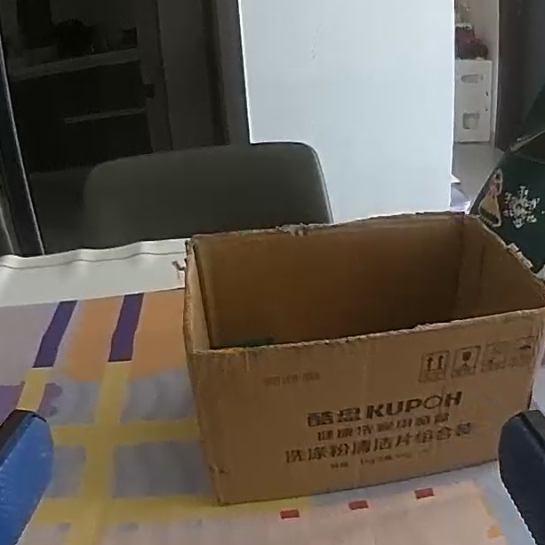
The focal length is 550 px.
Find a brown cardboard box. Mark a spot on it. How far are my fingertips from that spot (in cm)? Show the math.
Where the fingertips would meet: at (274, 401), depth: about 13.1 cm
Brown cardboard box: at (353, 355), depth: about 30.9 cm
Ahead = object depth - fingertip depth = 30.9 - 13.1 = 17.8 cm
Right of the fingertips: about 4.5 cm
Down from the fingertips: about 2.0 cm
Distance = sqrt(ahead^2 + right^2 + down^2) = sqrt(17.8^2 + 4.5^2 + 2.0^2) = 18.5 cm
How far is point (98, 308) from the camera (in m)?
0.635
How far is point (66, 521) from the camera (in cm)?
36.1
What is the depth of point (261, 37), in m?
1.376
